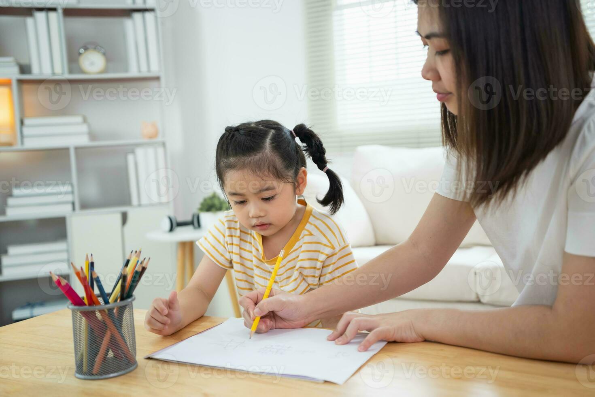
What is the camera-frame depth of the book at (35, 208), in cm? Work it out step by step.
Edge pixels: (5, 212), (73, 207)
Real size parallel to the image plane ≈ 37.2 cm
Size in the image = √((73 - 5)² + (212 - 207)²) = 68 px
Focal length ≈ 500 px
Depth = focal length · real size / size in the image = 500 · 37.2 / 68 = 273.5 cm
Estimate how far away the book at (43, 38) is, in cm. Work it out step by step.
Edge pixels: (40, 11), (46, 74)
Real size parallel to the image plane ≈ 34.8 cm
Size in the image = √((46 - 40)² + (74 - 11)²) = 63 px
Depth = focal length · real size / size in the image = 500 · 34.8 / 63 = 276.2 cm
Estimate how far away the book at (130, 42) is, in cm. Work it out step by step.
Edge pixels: (128, 18), (134, 73)
Real size parallel to the image plane ≈ 31.6 cm
Size in the image = √((134 - 128)² + (73 - 18)²) = 55 px
Depth = focal length · real size / size in the image = 500 · 31.6 / 55 = 287.3 cm
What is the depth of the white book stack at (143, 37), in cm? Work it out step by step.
Edge pixels: (143, 11), (150, 71)
Real size parallel to the image plane ≈ 34.6 cm
Size in the image = √((150 - 143)² + (71 - 11)²) = 60 px
Depth = focal length · real size / size in the image = 500 · 34.6 / 60 = 288.3 cm
